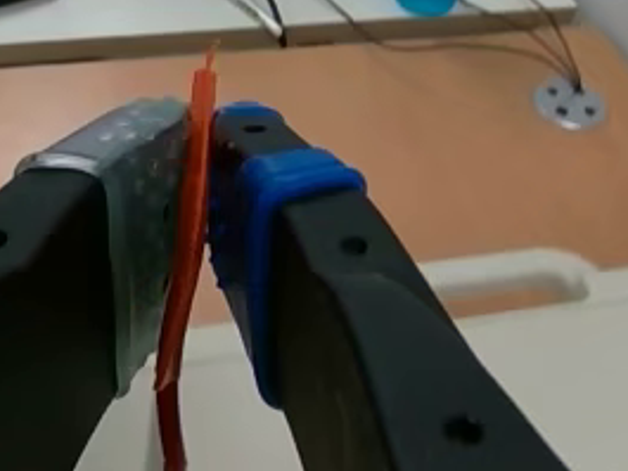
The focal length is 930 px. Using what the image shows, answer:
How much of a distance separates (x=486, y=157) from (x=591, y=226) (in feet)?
0.363

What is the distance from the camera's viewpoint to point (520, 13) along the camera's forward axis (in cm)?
98.7

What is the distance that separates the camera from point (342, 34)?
94.4 cm

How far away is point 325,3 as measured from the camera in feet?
3.130

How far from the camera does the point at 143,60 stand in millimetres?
882

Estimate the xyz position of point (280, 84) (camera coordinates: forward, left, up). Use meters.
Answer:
(0.885, 0.032, 0.147)

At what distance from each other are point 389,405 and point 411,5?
0.939 metres

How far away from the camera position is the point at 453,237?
2.579 ft

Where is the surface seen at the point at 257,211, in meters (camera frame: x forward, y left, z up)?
(0.101, 0.006, 0.003)

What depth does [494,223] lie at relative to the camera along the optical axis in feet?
2.629

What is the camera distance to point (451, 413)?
6.9cm

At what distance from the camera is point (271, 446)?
402mm

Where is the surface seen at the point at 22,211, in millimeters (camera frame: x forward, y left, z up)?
(93, 29, 2)

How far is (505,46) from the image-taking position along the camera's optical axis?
961 millimetres

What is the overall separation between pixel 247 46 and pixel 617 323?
553 mm
